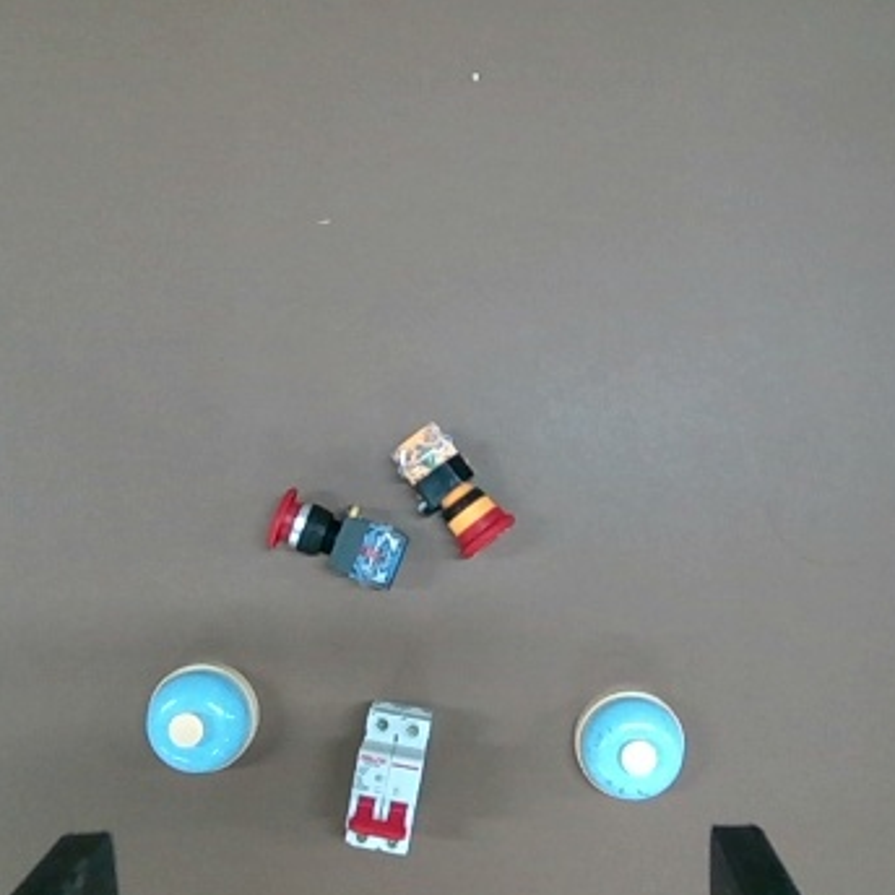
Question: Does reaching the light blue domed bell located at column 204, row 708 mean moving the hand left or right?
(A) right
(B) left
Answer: (B)

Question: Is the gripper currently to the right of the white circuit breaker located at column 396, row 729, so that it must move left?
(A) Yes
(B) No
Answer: (A)

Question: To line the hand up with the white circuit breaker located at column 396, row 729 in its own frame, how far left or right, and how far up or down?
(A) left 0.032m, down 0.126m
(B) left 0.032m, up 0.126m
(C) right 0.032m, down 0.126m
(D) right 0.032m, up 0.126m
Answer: (A)

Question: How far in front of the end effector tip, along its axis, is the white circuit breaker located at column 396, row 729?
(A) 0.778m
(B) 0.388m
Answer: (B)

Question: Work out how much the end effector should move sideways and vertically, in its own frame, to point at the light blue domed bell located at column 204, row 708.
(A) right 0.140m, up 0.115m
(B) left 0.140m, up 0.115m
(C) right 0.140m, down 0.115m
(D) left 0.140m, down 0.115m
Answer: (D)

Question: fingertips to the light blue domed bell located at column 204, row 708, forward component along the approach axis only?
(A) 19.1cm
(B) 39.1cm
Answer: (B)

